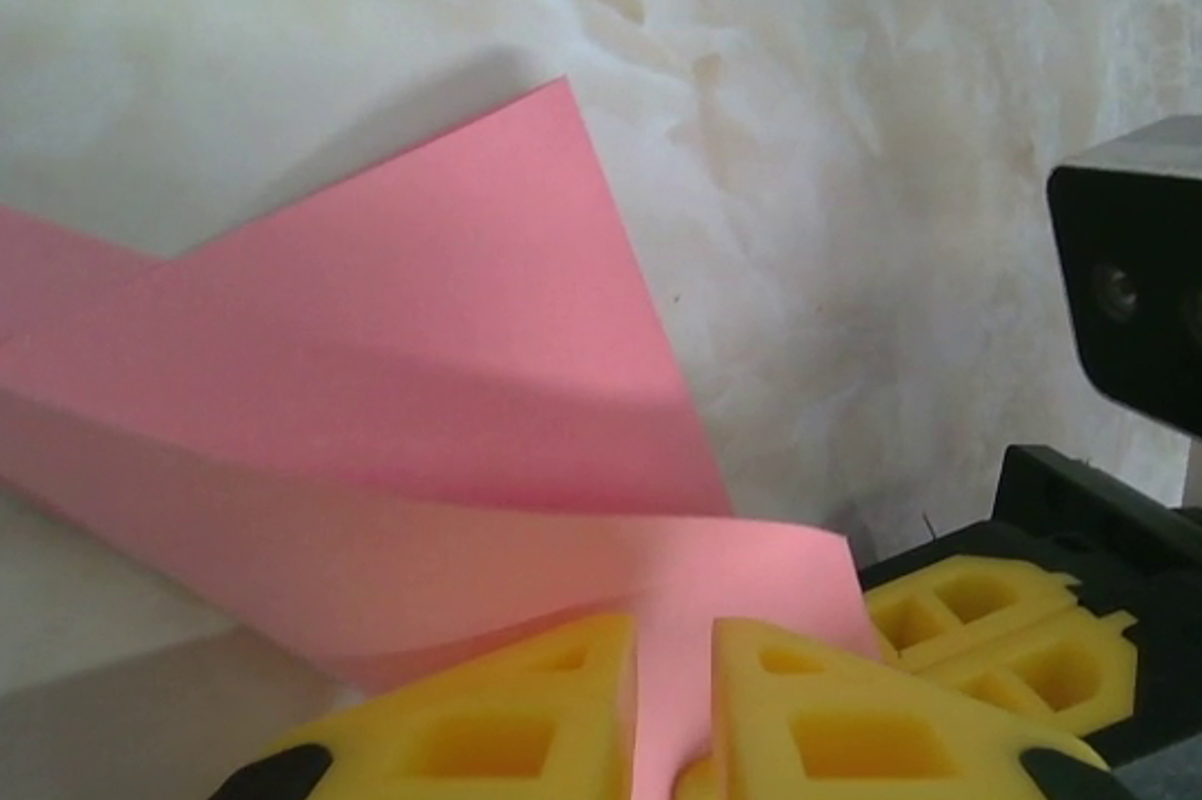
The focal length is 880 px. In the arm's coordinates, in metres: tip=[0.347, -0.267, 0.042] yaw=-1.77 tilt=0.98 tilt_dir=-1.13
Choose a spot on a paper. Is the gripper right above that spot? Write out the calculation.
Paper: at (421, 310)
Going straight down, the gripper lands at: (519, 616)
Offset right in the image ~ -0.016 m
Offset up in the image ~ 0.038 m
Image right, in the arm's axes = (cos(yaw), sin(yaw)) = (cos(-1.77), sin(-1.77)) = (-0.198, -0.980)
Image up, in the arm's axes = (-sin(yaw), cos(yaw)) = (0.980, -0.198)
Move = offset right * image right + offset up * image up = -0.016 * (-0.198, -0.980) + 0.038 * (0.980, -0.198) = (0.040, 0.008) m
Target = tip + move = (0.347, -0.267) + (0.040, 0.008) = (0.387, -0.259) m
Length of the move = sqrt(0.040**2 + 0.008**2) = 0.041 m
Lined up (within 0.02 m)? 0.041 >= 0.02, so no
